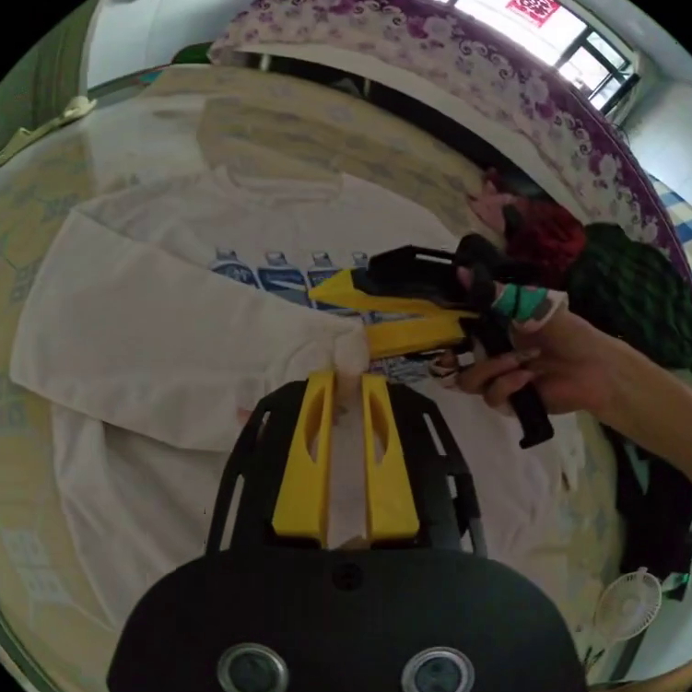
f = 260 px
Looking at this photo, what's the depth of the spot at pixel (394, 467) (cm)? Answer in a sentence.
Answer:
Its depth is about 7 cm.
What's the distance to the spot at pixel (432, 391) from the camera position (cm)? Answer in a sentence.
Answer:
Its depth is about 30 cm.
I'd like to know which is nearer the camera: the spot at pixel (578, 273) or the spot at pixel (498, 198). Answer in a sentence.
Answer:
The spot at pixel (578, 273) is closest.
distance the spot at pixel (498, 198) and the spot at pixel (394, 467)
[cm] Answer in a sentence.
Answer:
The distance is about 100 cm.
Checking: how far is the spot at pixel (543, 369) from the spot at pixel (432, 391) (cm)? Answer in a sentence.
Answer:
It comes to 15 cm.
